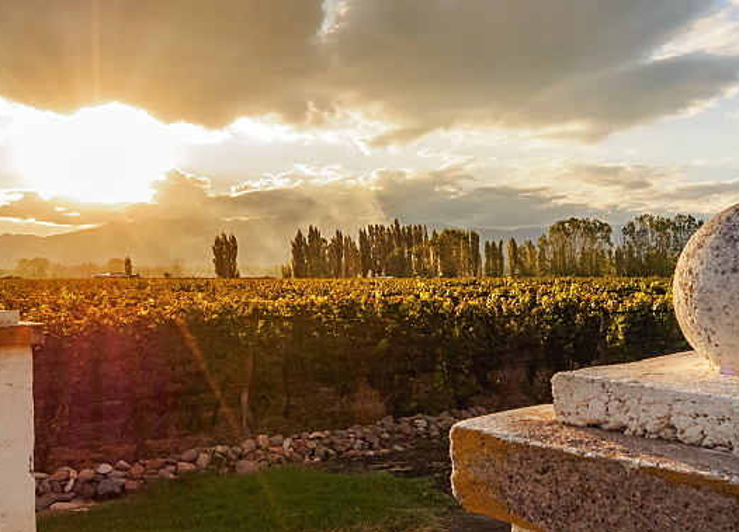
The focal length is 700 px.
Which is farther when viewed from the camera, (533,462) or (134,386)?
(134,386)

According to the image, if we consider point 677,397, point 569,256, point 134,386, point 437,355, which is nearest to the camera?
point 677,397

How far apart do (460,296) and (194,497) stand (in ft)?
27.8

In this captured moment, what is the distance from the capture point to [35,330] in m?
5.28

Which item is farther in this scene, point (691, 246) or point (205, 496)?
point (205, 496)

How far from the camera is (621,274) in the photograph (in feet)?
189

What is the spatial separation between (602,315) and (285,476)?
6.98 meters

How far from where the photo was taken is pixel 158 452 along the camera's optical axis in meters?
9.29

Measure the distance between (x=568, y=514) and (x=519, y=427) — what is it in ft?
0.94

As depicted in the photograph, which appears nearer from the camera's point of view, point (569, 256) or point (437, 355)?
point (437, 355)

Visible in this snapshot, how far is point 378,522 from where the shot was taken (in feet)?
22.4

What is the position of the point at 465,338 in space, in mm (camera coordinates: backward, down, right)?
(-11668, 1238, 1646)

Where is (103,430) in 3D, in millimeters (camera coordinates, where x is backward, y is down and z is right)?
(-8953, 2039, -3255)

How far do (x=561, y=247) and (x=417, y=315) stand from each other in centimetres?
6483

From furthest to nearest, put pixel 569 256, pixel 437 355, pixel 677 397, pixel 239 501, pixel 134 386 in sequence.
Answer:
pixel 569 256
pixel 437 355
pixel 134 386
pixel 239 501
pixel 677 397

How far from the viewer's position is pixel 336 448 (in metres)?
9.96

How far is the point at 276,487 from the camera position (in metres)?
7.83

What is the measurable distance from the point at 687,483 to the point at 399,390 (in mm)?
10136

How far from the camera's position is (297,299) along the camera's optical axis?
12605mm

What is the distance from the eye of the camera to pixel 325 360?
10.8m

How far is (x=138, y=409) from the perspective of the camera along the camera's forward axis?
30.1 feet

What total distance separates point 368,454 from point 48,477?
3987mm

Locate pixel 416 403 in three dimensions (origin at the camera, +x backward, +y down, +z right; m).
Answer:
(-11.43, 2.26, 0.80)
